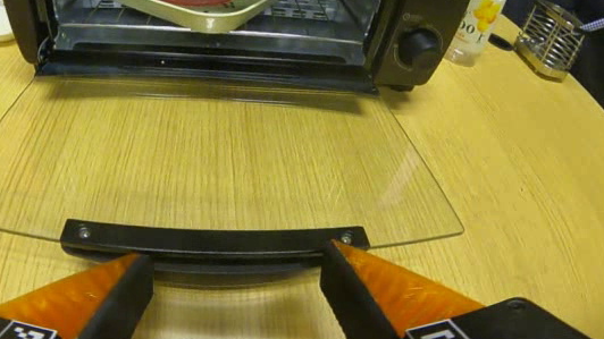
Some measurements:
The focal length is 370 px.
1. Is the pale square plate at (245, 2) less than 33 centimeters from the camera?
yes
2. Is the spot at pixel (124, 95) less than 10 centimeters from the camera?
no
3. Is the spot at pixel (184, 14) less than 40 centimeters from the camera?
yes
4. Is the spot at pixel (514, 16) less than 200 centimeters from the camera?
yes
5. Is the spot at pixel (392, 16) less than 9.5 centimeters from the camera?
no
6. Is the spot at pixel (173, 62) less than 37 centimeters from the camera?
yes
